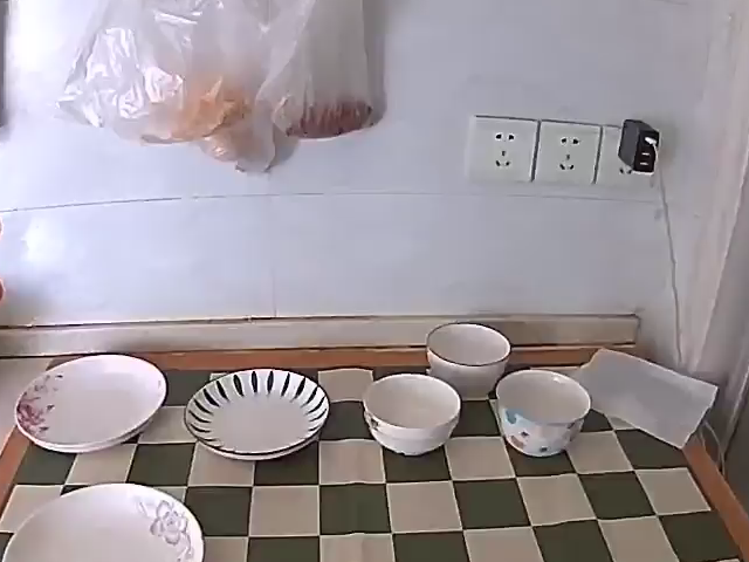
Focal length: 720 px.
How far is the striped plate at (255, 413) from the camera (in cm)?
91.3
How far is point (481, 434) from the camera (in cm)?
88.2
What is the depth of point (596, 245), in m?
1.009
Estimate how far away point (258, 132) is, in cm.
81.3
